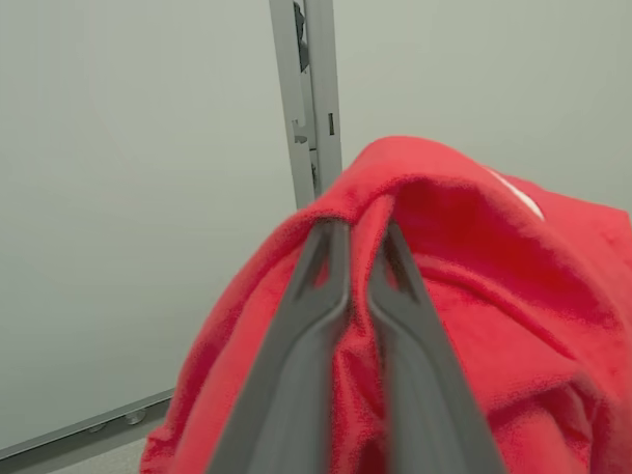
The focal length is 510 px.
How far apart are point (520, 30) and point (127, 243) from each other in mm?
682

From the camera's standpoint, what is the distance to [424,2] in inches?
27.28

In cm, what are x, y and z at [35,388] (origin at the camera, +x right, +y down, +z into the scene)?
(-42.9, 23.2, 80.4)

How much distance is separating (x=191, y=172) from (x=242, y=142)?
8.2 centimetres

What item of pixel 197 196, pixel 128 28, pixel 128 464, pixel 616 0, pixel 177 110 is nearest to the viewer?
pixel 128 464

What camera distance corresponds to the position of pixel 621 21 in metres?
0.819

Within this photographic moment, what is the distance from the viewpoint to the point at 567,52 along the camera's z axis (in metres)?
0.817

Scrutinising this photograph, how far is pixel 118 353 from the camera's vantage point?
82.3 cm

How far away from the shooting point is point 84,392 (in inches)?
33.04

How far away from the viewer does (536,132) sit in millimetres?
888

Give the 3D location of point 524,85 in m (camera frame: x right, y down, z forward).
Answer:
(0.355, -0.257, 0.826)

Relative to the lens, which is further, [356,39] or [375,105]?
[375,105]

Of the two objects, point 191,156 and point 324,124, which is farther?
point 324,124

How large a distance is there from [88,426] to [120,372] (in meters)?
0.115

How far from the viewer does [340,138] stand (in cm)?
76.7

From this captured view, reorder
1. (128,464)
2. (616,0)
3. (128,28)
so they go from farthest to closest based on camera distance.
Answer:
(616,0)
(128,28)
(128,464)

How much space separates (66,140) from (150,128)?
3.95 inches

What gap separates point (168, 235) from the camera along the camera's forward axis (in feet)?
2.452

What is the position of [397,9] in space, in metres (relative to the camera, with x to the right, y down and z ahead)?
(0.116, -0.320, 0.686)

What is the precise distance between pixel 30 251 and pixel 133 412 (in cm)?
33.0

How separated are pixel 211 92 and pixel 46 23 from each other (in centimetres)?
20.0

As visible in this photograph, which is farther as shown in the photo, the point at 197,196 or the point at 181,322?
the point at 181,322

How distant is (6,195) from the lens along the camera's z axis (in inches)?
25.09
